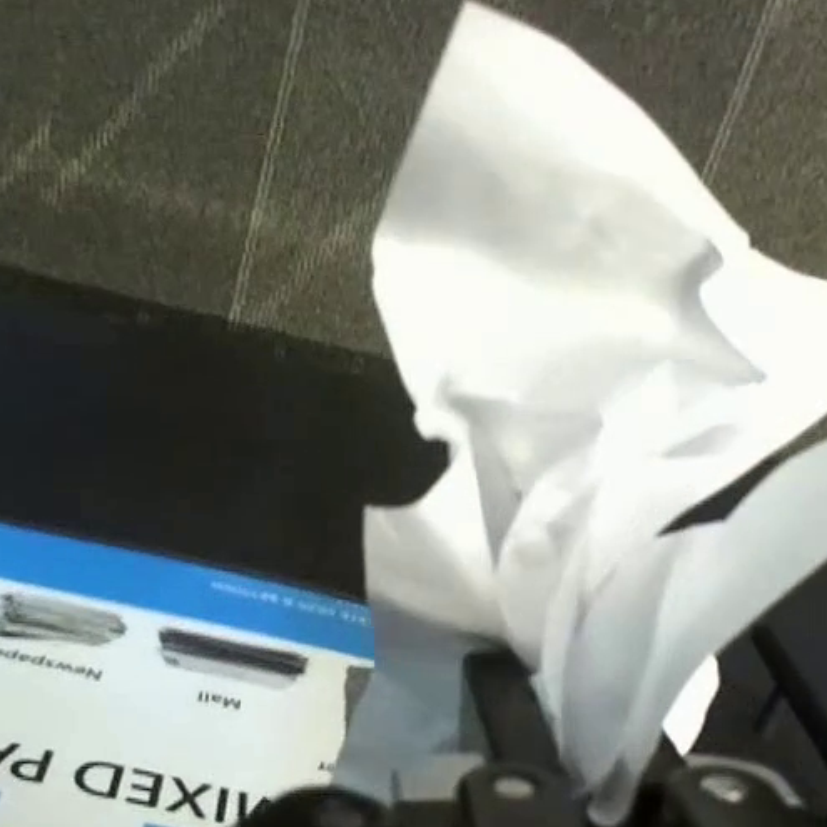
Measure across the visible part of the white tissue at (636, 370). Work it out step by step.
Physical span ≈ 9.1 cm
Edge pixels: (606, 821), (653, 124)
Span in pixels = √((653 - 606)² + (821 - 124)²) = 699 px
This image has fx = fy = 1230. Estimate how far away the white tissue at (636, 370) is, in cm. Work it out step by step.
Distance = focal length × physical span / span in pixels = 1230 × 9.1 / 699 = 16.0 cm
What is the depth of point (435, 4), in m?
0.83
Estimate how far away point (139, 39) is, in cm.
84.1
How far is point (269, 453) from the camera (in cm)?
69.4
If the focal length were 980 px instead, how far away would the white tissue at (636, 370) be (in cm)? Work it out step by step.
Distance = focal length × physical span / span in pixels = 980 × 9.1 / 699 = 12.8 cm
